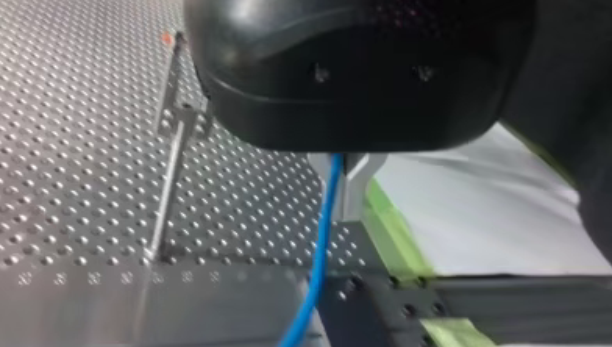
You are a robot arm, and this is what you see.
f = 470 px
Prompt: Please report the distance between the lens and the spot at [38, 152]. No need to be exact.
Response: 0.39 m.

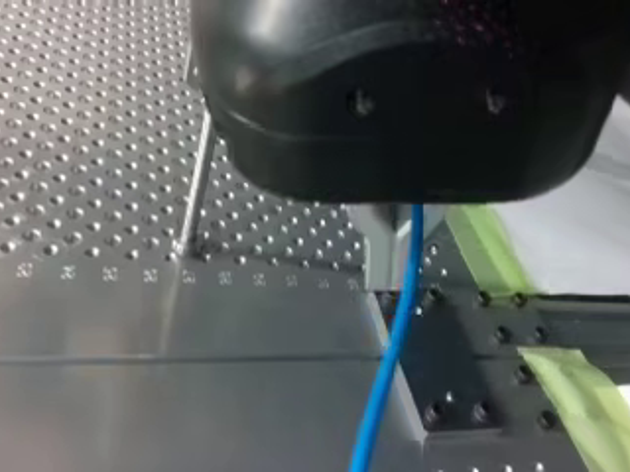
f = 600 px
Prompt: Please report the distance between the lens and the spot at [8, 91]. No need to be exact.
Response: 0.41 m.

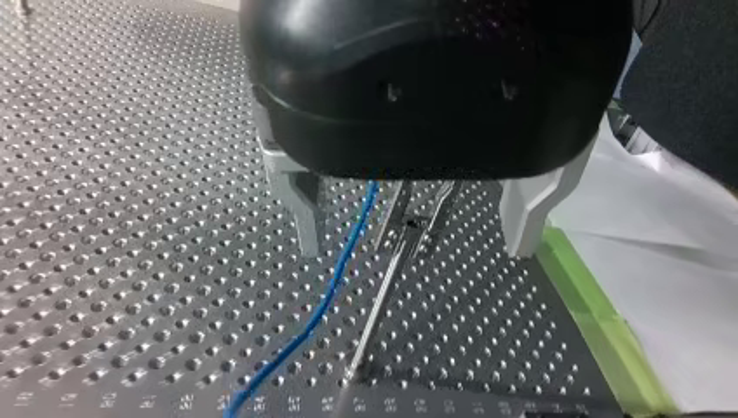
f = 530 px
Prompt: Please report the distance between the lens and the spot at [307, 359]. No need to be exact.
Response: 0.34 m.

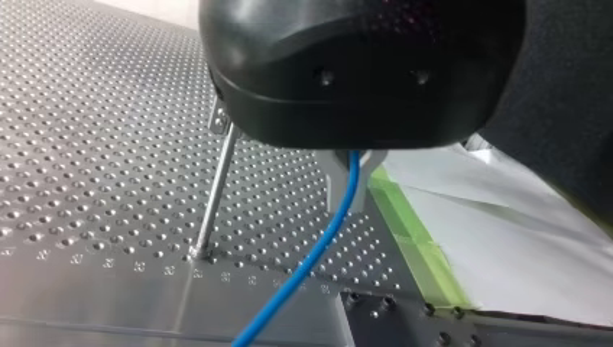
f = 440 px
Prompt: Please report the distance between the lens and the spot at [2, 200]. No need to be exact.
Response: 0.32 m.

